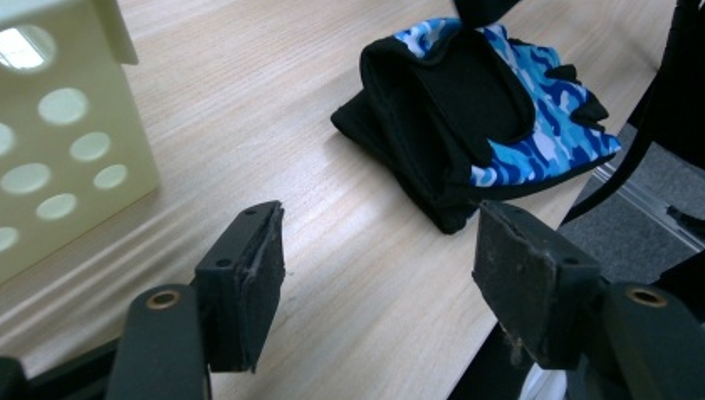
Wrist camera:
Please report the distance between the lens and the surface at (x=59, y=101). -> Approx. 78 mm
For this image, determine the depth of the surface at (x=647, y=190). -> Approx. 1059 mm
Which is farther from the spot the photo was taken from, the surface at (x=4, y=202) or the surface at (x=361, y=226)? -> The surface at (x=361, y=226)
